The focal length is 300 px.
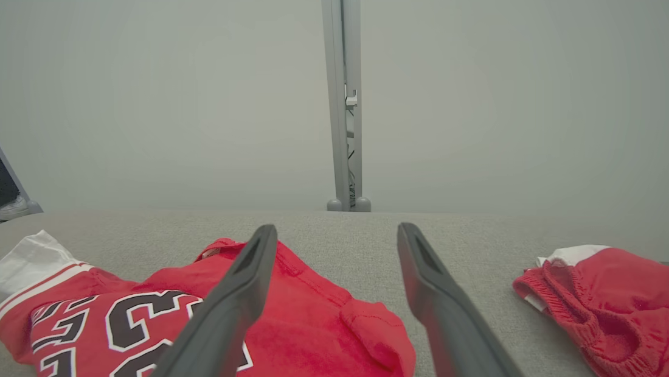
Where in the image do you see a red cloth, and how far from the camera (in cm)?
(618,310), 23.0 cm

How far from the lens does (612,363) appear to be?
0.188 meters

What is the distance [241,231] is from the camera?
1.371ft

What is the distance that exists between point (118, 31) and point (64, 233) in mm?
464

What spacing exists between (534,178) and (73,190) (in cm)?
124.3

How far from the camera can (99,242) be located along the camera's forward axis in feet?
1.361

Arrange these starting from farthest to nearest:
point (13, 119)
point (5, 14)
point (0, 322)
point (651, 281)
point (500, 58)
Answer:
point (13, 119) > point (5, 14) > point (500, 58) > point (651, 281) > point (0, 322)

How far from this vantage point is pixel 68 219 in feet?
1.653

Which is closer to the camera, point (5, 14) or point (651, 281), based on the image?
point (651, 281)

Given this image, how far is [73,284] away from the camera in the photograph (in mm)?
249

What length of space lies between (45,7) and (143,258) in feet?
2.274

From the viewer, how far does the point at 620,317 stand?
0.210 m

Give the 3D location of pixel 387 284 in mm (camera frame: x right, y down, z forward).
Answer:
(53, 99, 303)

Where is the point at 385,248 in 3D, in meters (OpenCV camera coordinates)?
(0.062, 0.074, 0.366)

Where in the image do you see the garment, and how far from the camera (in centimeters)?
(308, 327), 20.2 centimeters

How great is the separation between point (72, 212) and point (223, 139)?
335 millimetres

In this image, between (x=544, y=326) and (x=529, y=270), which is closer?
(x=544, y=326)

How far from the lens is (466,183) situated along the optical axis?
0.719 m

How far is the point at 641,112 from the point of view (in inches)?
23.54
